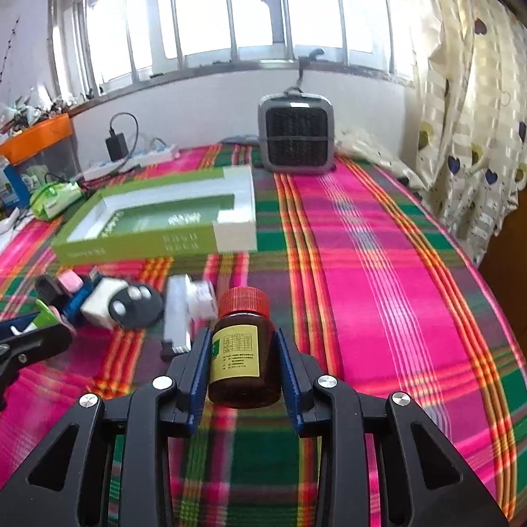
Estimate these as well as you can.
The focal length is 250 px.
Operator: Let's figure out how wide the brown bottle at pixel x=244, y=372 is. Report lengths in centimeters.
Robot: 2.8
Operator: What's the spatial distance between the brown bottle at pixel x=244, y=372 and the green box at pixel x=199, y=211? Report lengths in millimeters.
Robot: 251
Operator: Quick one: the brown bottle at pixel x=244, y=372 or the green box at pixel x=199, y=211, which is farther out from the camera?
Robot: green box
